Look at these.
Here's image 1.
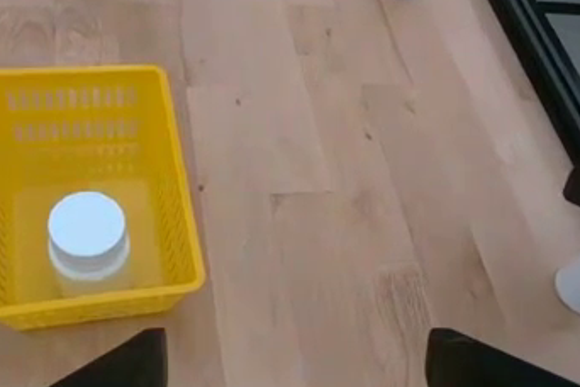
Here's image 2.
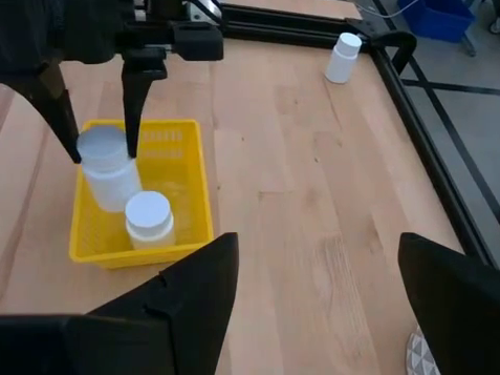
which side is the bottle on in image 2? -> left
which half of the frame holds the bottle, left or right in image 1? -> left
